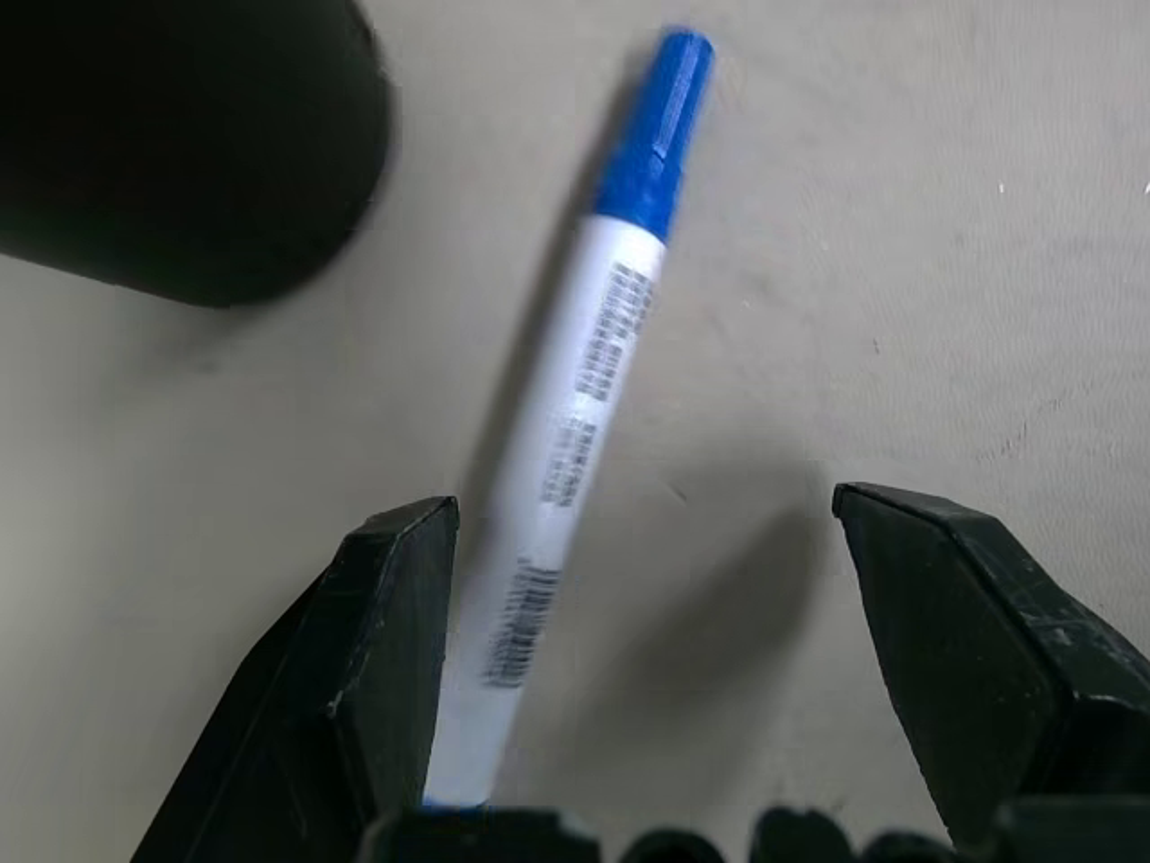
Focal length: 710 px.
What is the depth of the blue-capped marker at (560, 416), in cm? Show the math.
Real span ≈ 1.4 cm
Endpoints: (519, 403), (606, 431)
Span in pixels = √((606 − 519)² + (431 − 403)²) = 91 px
Distance = focal length × real span ÷ span in pixels = 710 × 1.4 ÷ 91 = 10.9 cm
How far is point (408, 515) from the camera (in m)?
0.088
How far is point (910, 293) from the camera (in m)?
0.115
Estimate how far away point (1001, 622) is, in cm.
6.6
